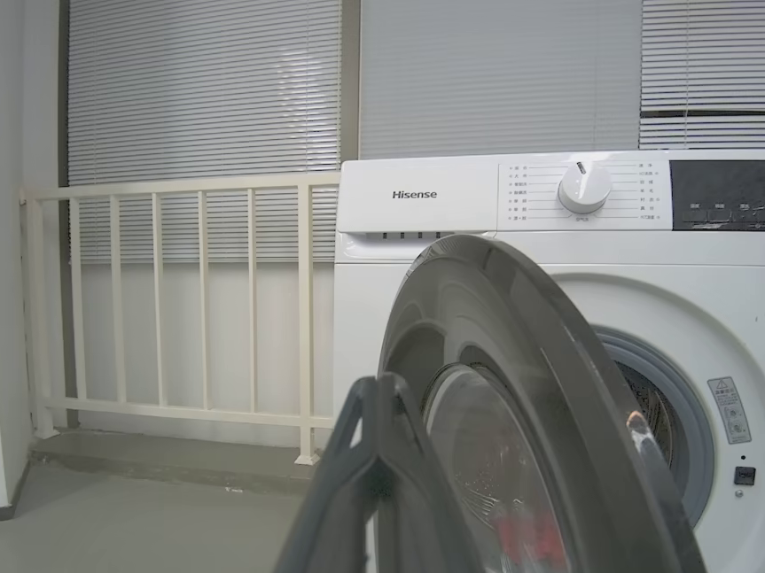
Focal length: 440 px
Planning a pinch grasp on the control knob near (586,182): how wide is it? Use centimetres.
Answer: ~5 cm.
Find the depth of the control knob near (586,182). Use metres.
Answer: ~0.47 m.
